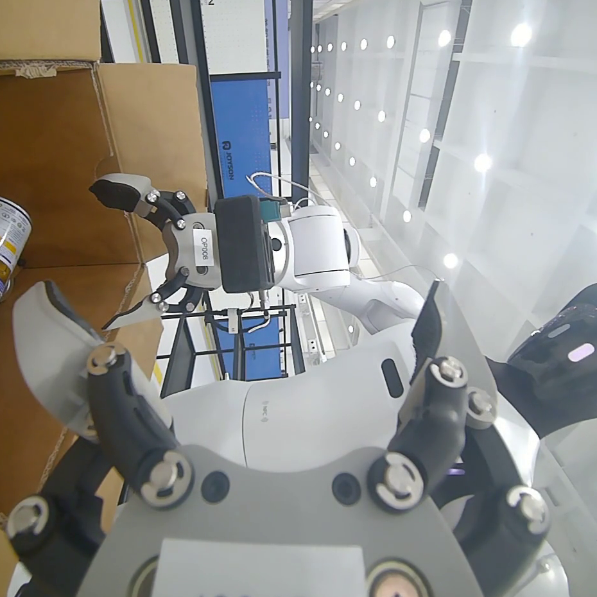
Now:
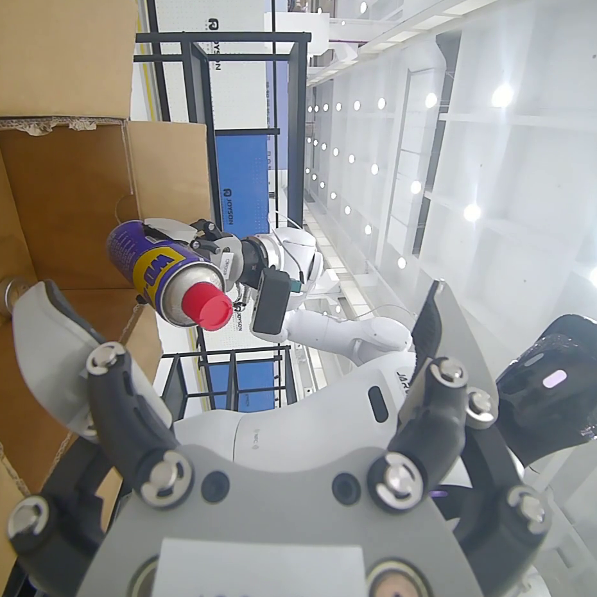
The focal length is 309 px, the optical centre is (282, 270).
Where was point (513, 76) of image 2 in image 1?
[534, 12]
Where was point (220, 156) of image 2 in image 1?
[217, 105]
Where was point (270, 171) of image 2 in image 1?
[271, 120]
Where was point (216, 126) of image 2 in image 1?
[211, 71]
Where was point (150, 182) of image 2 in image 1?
[133, 139]
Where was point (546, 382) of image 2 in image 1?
[572, 355]
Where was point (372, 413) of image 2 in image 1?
[385, 388]
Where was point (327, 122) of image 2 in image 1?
[331, 64]
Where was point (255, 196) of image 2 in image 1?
[256, 149]
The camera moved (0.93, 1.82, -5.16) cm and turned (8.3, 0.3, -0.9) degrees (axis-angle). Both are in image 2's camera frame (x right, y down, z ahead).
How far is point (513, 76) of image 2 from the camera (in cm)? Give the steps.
Same point in image 1: (534, 12)
Lens distortion: too large to triangulate
Depth ≈ 362.5 cm
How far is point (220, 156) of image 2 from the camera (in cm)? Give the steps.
Same point in image 1: (217, 105)
Lens distortion: small
With the camera's turn undone = (217, 105) rotated by (-8.3, -0.3, 0.9) degrees = (222, 158)
Disparity in x = 222 - 220 = 2 px, too small to triangulate
Depth ≈ 299.6 cm
